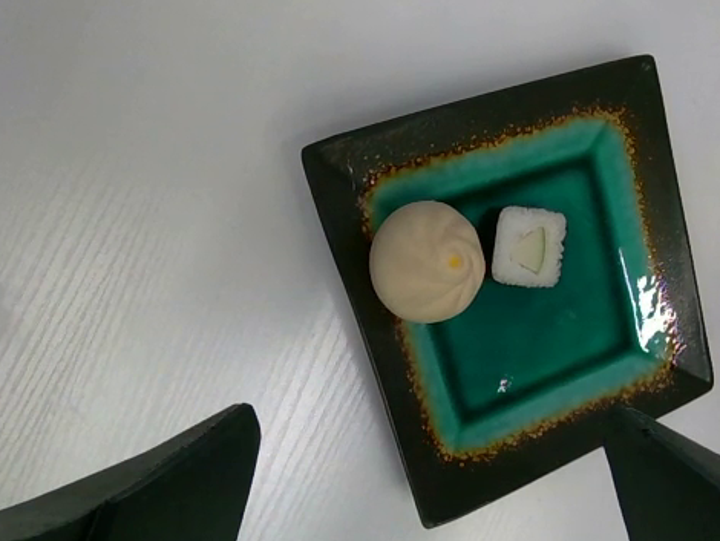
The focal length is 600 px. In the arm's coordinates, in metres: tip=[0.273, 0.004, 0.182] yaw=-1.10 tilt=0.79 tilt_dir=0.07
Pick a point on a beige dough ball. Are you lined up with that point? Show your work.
Beige dough ball: at (428, 256)
Where the gripper would land if it went straight down: (317, 331)
Gap right in the image ~ 0.043 m
Gap up in the image ~ 0.039 m
Image right, in the arm's axes = (cos(yaw), sin(yaw)) = (cos(-1.10), sin(-1.10)) = (0.454, -0.891)
Image up, in the arm's axes = (-sin(yaw), cos(yaw)) = (0.891, 0.454)
Move = gap right * image right + gap up * image up = 0.043 * (0.454, -0.891) + 0.039 * (0.891, 0.454) = (0.054, -0.021) m
Goal = tip + move = (0.273, 0.004) + (0.054, -0.021) = (0.327, -0.017) m
Length of the move = sqrt(0.054**2 + (-0.021)**2) = 0.058 m
Lined up (within 0.02 m)? 0.058 >= 0.02, so no
